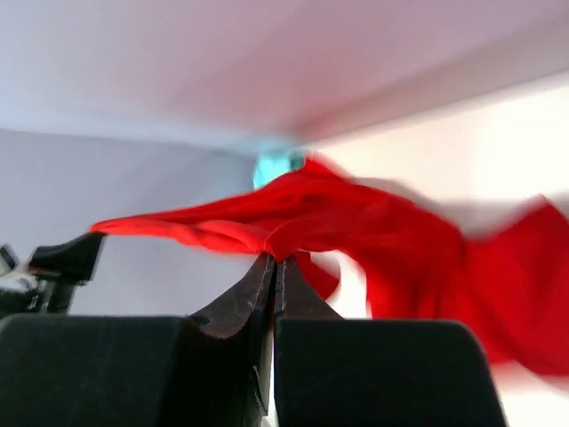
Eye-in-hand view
[INFO] point [348, 37] depth (from camera) (mm): 292
[INFO] farther target (point [91, 242], point [271, 177]): point [271, 177]
[INFO] depth to point [1, 249] (mm): 577
[INFO] dist point [434, 303] to point [232, 298] (mm): 390
[INFO] farther of point [205, 405] and point [434, 303]: point [434, 303]
